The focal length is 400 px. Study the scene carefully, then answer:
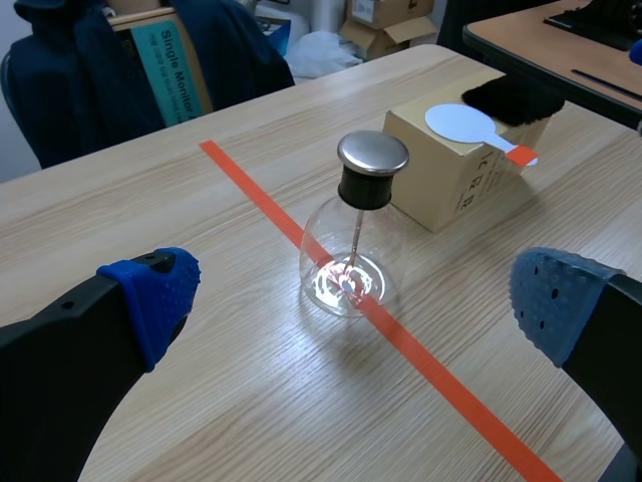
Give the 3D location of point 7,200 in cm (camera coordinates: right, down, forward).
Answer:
(-35.9, -5.6, 44.2)

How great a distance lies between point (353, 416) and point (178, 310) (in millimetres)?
240

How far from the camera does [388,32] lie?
210.1 centimetres

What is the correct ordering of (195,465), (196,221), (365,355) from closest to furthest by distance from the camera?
(195,465) → (365,355) → (196,221)

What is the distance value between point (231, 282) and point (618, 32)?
97.0cm

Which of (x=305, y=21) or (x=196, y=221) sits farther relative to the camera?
(x=305, y=21)

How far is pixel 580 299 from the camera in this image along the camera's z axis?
0.273ft

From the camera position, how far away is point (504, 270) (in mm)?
404

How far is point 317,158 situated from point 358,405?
0.317 m

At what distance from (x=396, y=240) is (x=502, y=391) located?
5.90 inches

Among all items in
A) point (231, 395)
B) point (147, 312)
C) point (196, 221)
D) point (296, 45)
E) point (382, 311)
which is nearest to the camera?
point (147, 312)

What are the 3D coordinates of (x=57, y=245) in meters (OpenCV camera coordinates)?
(-0.273, -0.004, 0.400)

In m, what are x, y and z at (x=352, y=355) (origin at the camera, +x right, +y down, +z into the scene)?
(0.024, 0.090, 0.334)

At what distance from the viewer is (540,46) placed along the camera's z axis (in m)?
0.779

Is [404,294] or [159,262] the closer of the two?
[159,262]

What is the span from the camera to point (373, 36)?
2.144 m

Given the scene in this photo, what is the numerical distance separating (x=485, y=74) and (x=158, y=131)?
1.400ft

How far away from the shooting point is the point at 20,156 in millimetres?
1128

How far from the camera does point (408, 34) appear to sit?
2.141 metres

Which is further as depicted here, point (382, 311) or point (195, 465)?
point (382, 311)

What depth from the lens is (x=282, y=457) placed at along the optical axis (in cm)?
28.1

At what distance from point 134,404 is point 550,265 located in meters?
0.310

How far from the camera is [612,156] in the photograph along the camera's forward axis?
1.797 ft
